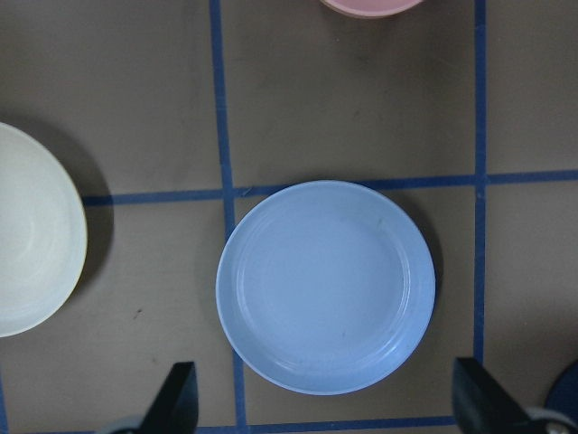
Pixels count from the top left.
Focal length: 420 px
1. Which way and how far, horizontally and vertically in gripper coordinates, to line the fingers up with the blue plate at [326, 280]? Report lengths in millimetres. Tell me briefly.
The gripper should go 21 mm right and 26 mm down.
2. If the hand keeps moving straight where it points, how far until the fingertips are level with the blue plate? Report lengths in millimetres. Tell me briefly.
Estimated 245 mm.
